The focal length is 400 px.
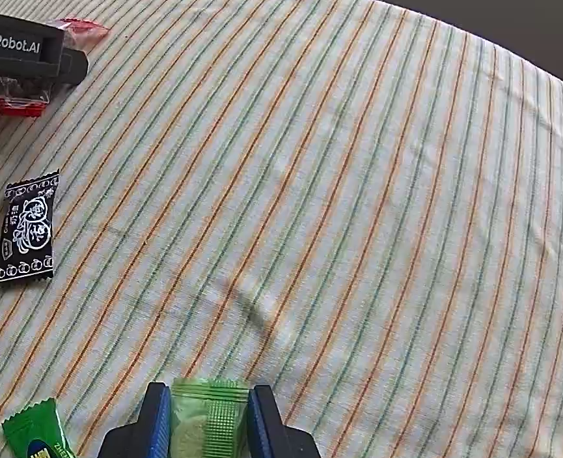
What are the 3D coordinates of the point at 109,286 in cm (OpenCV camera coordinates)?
(-5.8, 1.9, 12.6)

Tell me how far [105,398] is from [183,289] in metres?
0.044

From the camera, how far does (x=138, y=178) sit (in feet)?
0.475

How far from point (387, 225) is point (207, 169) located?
2.68 inches

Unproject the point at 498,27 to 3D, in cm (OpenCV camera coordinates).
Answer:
(35.2, -32.5, 50.6)

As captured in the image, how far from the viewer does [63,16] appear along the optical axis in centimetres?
19.8

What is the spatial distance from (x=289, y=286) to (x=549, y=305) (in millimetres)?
103

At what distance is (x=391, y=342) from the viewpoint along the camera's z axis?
12.2cm

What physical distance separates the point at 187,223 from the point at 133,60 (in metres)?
0.097

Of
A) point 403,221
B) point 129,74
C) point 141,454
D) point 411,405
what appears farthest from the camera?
point 129,74

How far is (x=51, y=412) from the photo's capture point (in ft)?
0.342

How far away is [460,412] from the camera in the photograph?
112 millimetres

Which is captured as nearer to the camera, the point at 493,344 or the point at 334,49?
the point at 493,344

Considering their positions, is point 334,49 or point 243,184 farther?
point 334,49

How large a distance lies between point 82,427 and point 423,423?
10.9cm

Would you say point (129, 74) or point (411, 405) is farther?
point (129, 74)

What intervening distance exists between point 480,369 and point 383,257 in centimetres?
5.1

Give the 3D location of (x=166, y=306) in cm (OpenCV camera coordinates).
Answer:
(-3.7, 2.5, 12.4)

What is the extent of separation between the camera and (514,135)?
0.535 feet

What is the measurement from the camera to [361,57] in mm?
177

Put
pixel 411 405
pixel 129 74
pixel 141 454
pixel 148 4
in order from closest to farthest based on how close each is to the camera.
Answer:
pixel 141 454, pixel 411 405, pixel 129 74, pixel 148 4

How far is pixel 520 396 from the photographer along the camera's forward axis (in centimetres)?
11.5

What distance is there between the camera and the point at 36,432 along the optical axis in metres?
0.100
